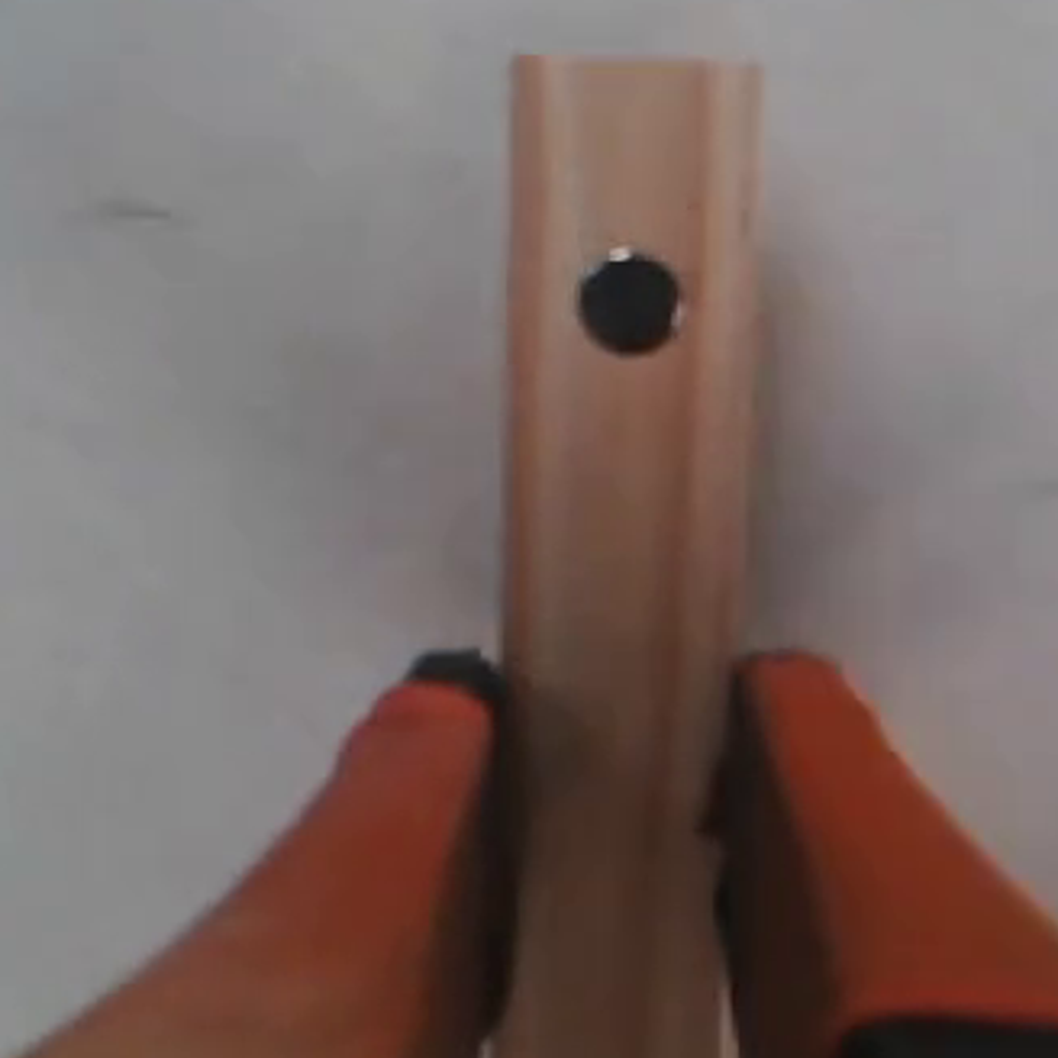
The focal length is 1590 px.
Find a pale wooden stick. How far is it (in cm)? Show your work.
Location: (630, 149)
Opposite edges: (503, 623), (735, 628)
Apparent size = sqrt((735 - 503)^2 + (628 - 623)^2) = 232 px
Actual size: about 1.6 cm
Depth = focal length * actual size / apparent size = 1590 * 1.6 / 232 = 11.0 cm
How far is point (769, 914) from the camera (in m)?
0.081
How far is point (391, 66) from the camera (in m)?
0.138
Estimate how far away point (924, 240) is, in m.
0.142
